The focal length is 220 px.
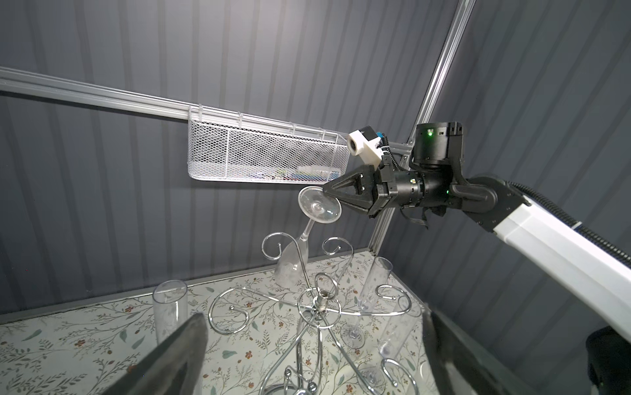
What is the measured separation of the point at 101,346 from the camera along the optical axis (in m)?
0.468

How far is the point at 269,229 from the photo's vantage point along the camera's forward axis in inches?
29.49

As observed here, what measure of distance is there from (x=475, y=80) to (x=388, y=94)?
26.9cm

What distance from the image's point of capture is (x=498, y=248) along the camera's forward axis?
0.657 m

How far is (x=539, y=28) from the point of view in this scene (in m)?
0.577

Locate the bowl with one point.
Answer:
(290, 264)

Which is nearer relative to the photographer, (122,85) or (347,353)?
(122,85)

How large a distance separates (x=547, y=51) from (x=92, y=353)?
4.081 ft

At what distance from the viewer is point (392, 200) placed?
0.327 meters

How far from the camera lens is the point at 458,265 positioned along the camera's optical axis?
75.6cm

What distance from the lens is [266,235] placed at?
0.752m

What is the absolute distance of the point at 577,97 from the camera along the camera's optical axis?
523mm

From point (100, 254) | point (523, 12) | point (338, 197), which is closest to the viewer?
point (338, 197)

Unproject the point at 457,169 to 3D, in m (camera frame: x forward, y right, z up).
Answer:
(0.333, 0.213, 0.040)

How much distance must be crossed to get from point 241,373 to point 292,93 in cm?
63.8

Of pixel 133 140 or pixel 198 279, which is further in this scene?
pixel 198 279

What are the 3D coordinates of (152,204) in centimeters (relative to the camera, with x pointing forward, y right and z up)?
(54.5, -40.2, -1.6)

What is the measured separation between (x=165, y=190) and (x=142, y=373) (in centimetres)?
58.3
